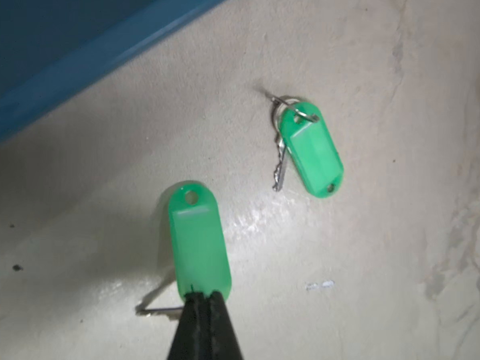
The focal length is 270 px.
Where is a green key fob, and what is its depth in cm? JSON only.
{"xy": [201, 265], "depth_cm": 10.3}
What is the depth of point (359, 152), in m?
0.138
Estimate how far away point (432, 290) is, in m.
0.161
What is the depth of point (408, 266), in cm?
15.4
